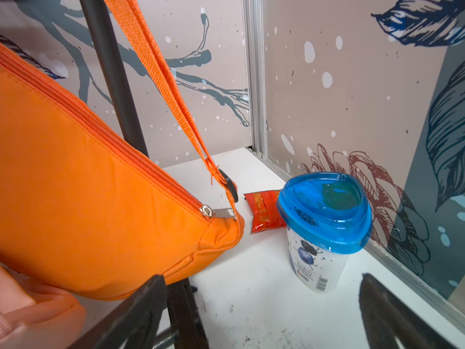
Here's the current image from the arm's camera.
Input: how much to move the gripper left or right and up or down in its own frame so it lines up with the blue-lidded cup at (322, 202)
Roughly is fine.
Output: You'd move 68 millimetres to the right and 42 millimetres down.
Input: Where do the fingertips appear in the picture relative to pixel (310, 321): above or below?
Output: In the picture, the fingertips are above pixel (310, 321).
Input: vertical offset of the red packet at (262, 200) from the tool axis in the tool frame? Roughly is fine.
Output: The gripper's vertical error to the red packet at (262, 200), expressed in its own frame, is 104 millimetres down.
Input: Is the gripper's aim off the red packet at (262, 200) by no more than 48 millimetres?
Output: no
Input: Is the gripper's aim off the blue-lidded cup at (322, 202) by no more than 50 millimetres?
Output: no
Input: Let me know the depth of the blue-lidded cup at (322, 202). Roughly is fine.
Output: I'd say 225 millimetres.
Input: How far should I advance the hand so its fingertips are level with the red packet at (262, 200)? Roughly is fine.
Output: 221 millimetres in the pointing direction.
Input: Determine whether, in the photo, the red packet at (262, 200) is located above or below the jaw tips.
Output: The red packet at (262, 200) appears above the jaw tips in the photo.
